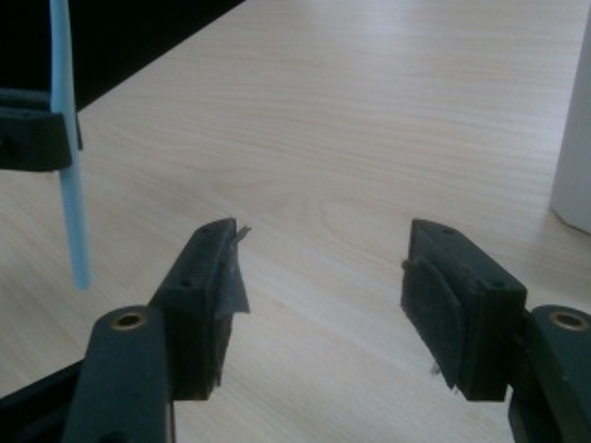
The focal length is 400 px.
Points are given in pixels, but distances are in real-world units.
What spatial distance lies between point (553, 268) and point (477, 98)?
0.479 feet

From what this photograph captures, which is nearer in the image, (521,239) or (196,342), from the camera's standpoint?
(196,342)

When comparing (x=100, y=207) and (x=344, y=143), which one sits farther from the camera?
(x=100, y=207)

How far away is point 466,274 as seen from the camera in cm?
7.8

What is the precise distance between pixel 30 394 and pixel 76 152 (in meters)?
0.126

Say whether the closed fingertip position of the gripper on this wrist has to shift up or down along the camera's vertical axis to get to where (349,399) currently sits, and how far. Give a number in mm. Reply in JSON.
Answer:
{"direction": "down", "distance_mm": 68}

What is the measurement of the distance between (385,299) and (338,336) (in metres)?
0.029

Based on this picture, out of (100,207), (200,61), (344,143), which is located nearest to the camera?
(344,143)

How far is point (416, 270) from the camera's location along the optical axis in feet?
0.318

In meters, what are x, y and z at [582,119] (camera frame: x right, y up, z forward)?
(0.113, 0.040, 0.160)

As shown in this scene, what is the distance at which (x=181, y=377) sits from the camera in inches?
2.87

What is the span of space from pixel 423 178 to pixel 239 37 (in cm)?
35.1

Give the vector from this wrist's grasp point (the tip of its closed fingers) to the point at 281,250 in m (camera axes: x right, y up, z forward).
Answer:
(-0.014, -0.010, 0.122)

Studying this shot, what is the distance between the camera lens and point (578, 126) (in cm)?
16.3

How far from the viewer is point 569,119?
0.167 metres

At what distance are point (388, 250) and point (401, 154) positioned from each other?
0.080m

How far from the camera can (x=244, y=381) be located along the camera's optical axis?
0.609 ft

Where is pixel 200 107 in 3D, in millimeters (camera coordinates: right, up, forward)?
(-93, 110, 387)

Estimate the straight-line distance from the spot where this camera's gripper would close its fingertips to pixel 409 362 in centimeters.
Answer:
9.1

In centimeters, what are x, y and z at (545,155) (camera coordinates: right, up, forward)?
(14.2, 3.7, 23.0)

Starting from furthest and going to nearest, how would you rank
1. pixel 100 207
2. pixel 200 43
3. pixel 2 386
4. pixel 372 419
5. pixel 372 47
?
pixel 200 43 > pixel 372 47 > pixel 100 207 > pixel 2 386 > pixel 372 419

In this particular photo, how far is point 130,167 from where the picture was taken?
1.137ft

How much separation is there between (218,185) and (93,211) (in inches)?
4.29

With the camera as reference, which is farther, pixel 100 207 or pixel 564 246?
pixel 100 207

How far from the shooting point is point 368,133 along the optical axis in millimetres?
289

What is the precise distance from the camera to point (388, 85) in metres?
0.325

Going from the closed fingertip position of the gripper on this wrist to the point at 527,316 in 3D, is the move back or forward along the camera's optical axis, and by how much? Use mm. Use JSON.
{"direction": "back", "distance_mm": 41}
